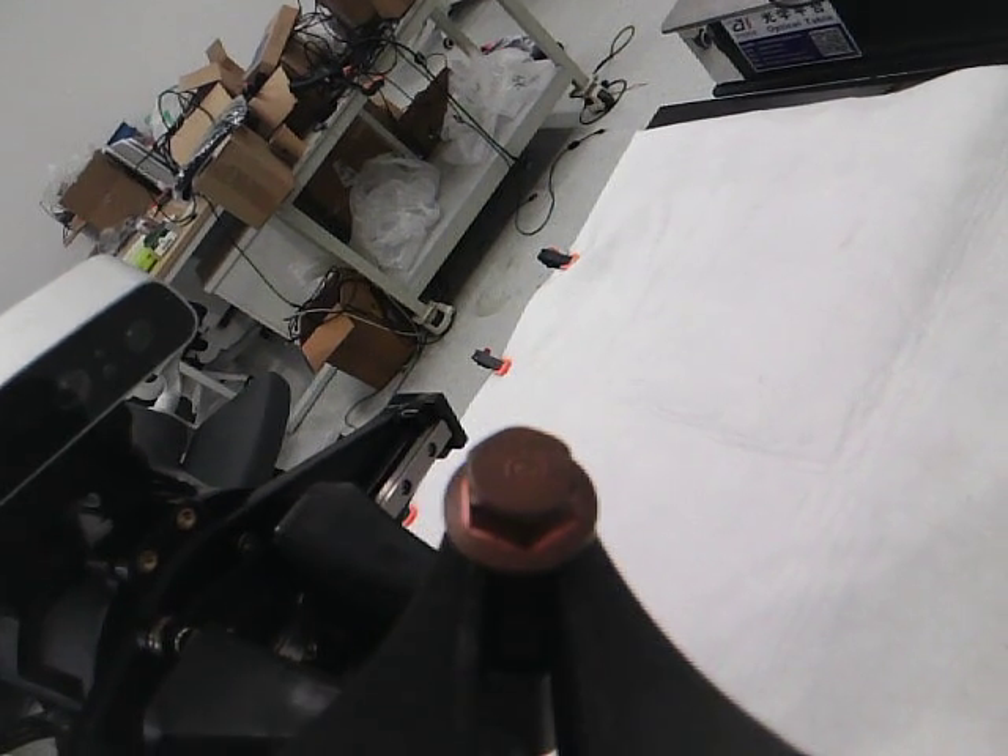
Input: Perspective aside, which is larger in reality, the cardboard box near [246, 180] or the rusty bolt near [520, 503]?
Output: The cardboard box
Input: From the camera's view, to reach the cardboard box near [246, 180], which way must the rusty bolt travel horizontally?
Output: Left
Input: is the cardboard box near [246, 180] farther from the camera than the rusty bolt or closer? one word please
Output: Farther
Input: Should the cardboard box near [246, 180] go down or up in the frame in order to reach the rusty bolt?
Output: Down
